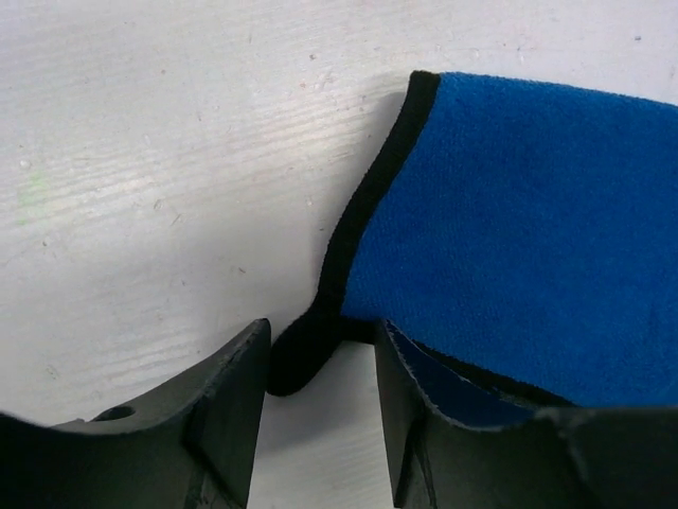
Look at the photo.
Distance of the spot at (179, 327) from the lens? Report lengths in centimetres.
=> 14.6
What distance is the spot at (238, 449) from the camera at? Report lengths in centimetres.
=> 9.5
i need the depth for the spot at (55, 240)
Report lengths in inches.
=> 5.3
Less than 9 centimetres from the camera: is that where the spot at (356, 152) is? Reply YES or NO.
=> NO.
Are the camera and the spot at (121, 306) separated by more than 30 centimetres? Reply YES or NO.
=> NO.
